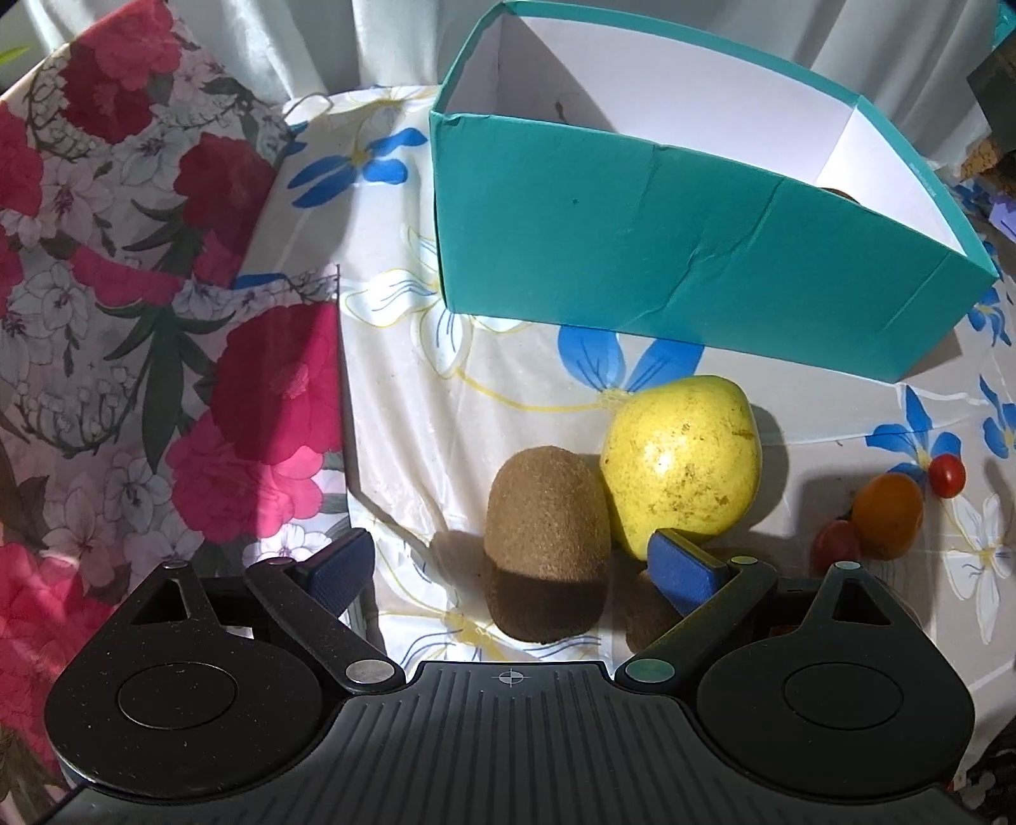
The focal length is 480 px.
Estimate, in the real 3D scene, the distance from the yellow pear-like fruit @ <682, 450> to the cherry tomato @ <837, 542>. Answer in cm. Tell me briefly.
The distance separating the yellow pear-like fruit @ <682, 450> and the cherry tomato @ <837, 542> is roughly 10.2 cm.
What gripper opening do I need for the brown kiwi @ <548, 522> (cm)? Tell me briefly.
The true width of the brown kiwi @ <548, 522> is 4.3 cm.
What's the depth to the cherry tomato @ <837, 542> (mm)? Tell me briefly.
The cherry tomato @ <837, 542> lies at roughly 169 mm from the camera.
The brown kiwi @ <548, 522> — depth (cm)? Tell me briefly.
Looking through the camera, the brown kiwi @ <548, 522> is about 15.1 cm away.
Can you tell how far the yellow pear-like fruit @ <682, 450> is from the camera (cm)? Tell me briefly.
The distance between the lens and the yellow pear-like fruit @ <682, 450> is 14.8 cm.
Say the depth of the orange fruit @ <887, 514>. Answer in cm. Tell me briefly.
The range from the camera to the orange fruit @ <887, 514> is 16.1 cm.
